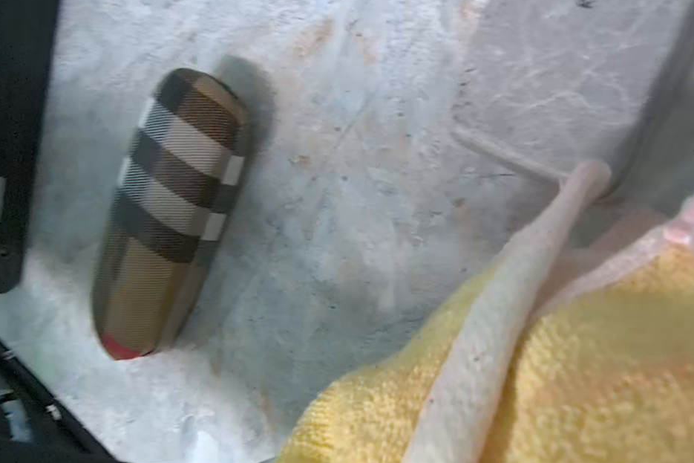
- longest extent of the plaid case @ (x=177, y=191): 15.8 centimeters
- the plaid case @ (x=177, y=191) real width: 5.9 centimeters
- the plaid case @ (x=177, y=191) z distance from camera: 26.3 centimeters
